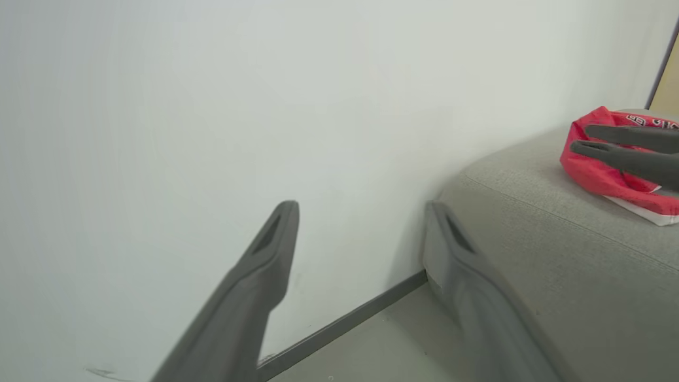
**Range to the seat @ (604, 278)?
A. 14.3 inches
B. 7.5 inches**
A

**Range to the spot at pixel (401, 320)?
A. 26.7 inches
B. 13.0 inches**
A

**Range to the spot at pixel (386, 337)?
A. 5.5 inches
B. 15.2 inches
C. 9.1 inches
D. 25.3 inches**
D

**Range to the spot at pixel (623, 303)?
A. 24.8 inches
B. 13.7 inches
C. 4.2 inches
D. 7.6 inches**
B

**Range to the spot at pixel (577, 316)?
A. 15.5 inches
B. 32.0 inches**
A

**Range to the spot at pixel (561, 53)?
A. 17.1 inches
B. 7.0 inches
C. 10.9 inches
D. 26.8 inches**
D

